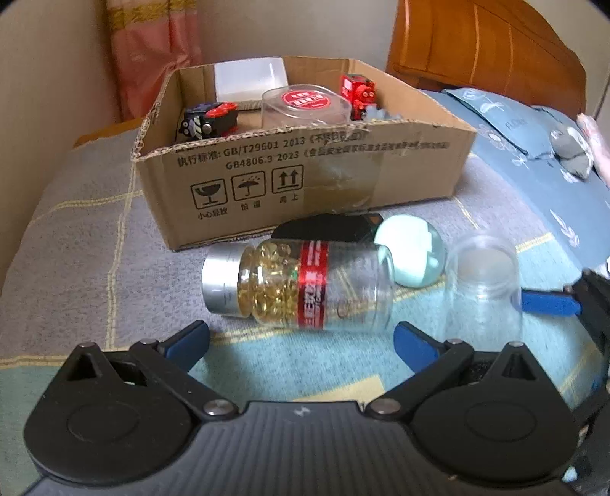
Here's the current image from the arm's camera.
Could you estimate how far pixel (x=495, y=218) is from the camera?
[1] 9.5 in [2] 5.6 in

[1] 9.5 in

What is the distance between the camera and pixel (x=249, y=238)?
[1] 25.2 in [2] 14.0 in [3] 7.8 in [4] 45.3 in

[3] 7.8 in

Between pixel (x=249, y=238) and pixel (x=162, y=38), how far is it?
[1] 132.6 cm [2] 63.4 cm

[2] 63.4 cm

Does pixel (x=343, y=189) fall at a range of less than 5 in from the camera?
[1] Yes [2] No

[2] No

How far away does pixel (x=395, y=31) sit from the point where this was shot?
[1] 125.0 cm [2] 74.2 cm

[2] 74.2 cm

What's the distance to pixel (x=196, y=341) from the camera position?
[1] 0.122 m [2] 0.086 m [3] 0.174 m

[1] 0.122 m

